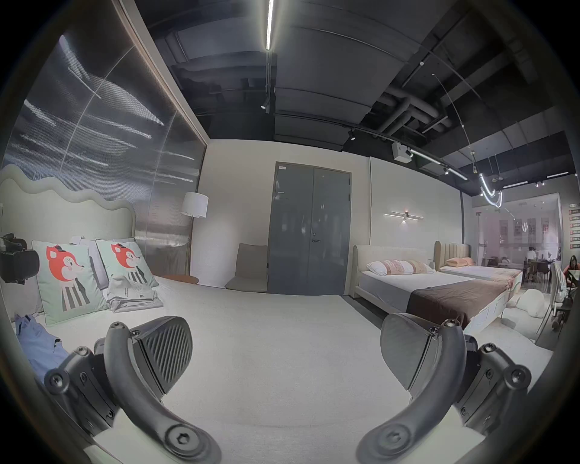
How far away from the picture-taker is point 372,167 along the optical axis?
3.110 m

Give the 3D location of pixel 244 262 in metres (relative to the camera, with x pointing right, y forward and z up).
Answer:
(-0.562, 2.045, -0.369)

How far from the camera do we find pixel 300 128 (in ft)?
8.390

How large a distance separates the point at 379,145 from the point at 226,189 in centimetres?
337.5

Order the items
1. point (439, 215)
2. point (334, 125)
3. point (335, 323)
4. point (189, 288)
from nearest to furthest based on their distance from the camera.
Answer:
point (335, 323), point (189, 288), point (334, 125), point (439, 215)

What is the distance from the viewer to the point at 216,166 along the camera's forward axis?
2829mm

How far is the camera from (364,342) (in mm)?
623

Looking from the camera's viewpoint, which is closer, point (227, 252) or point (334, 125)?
point (334, 125)

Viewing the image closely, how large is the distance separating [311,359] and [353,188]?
3.094 meters

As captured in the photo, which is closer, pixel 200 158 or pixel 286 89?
pixel 286 89

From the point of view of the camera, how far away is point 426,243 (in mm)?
3176

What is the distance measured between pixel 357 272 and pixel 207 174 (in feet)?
10.508

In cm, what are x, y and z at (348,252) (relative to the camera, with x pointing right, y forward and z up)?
(107.0, 301.7, -36.2)

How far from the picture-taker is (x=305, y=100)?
1847 millimetres

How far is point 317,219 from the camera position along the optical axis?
2.980 meters

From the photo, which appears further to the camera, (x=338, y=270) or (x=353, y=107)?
(x=338, y=270)

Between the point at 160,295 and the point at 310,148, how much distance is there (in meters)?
3.196

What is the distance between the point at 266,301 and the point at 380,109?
3974mm

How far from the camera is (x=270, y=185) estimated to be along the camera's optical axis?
2.916 metres

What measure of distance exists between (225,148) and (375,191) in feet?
9.948

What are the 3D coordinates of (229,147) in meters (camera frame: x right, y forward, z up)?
(-1.150, 2.865, 1.620)

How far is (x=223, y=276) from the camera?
2.730 m

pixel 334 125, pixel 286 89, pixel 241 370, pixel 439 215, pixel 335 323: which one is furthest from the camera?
pixel 439 215
